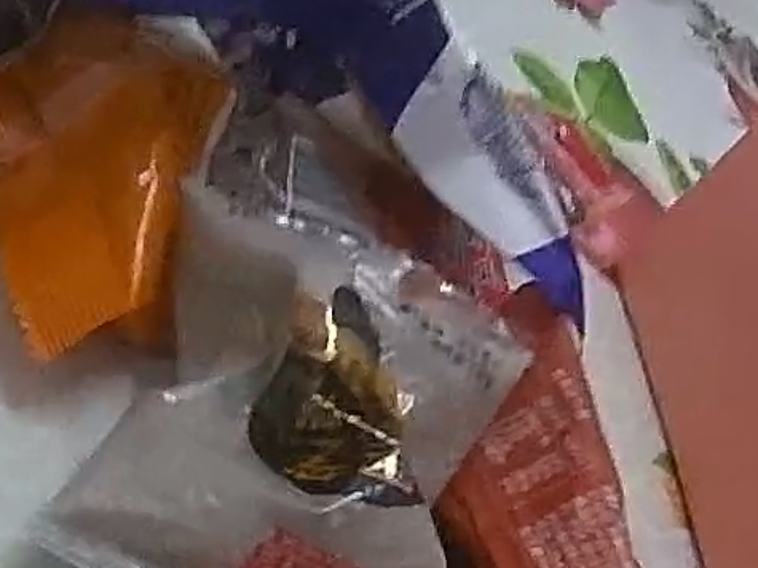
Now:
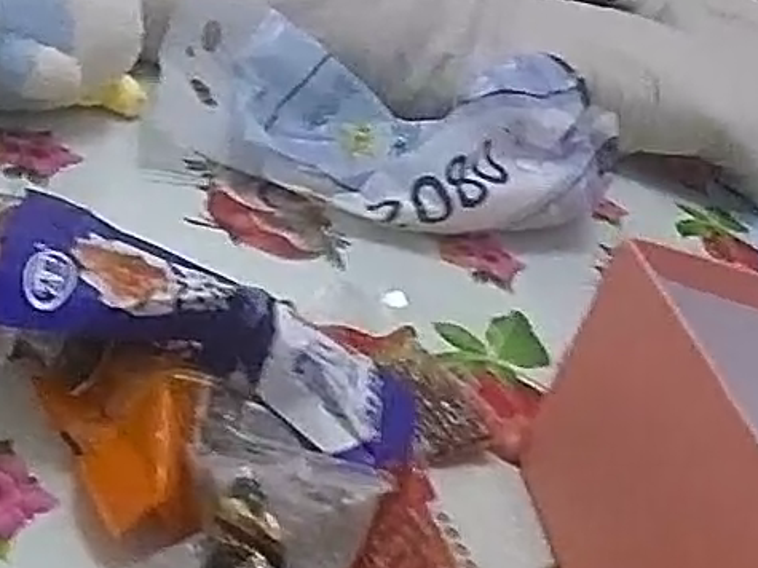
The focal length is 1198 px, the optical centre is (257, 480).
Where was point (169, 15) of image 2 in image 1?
out of view
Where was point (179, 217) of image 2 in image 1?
out of view
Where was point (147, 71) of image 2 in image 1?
out of view
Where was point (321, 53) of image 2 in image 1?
out of view
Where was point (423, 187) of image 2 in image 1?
out of view
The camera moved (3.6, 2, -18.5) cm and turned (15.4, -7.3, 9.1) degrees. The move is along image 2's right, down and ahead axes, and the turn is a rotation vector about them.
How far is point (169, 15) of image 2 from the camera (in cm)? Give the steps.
Same point in image 1: out of view, so can't triangulate
Depth by eye ≈ 63.8 cm
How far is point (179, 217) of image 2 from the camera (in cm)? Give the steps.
Same point in image 1: out of view, so can't triangulate
Depth by eye ≈ 58.9 cm
